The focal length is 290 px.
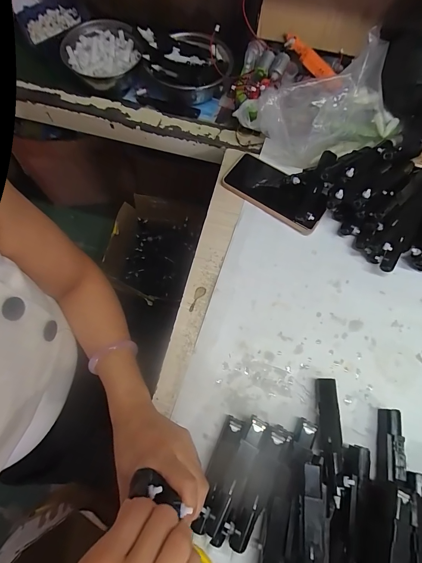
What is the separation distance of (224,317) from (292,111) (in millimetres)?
334

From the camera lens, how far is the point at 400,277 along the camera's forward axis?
0.430m

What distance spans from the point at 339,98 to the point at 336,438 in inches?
17.31

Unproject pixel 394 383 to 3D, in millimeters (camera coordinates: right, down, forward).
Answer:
(242, 135, 381)

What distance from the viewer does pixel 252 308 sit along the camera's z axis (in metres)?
0.403

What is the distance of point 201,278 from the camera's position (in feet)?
1.376

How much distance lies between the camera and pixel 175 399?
1.196ft

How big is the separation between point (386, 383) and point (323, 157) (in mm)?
343

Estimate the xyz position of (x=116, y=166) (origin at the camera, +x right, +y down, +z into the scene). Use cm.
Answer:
(-29.4, -36.0, 90.1)

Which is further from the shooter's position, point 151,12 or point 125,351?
point 151,12

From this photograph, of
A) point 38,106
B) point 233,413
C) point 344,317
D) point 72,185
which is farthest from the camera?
point 72,185

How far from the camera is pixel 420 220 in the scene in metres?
0.413

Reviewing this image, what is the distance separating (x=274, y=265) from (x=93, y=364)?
0.935 feet

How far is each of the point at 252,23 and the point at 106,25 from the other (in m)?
0.268

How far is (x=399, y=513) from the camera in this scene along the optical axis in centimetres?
26.6

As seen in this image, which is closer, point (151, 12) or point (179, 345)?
point (179, 345)

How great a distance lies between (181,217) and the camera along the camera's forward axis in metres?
0.880

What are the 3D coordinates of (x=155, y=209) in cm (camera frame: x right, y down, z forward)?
(-17.1, -21.9, 88.2)

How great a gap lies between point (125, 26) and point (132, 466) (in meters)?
0.693

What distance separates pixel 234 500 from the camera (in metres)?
0.301

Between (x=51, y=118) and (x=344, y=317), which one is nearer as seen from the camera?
(x=344, y=317)

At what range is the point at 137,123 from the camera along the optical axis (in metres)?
0.515

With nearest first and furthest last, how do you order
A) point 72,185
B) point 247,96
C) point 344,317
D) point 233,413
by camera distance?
point 233,413 < point 344,317 < point 247,96 < point 72,185
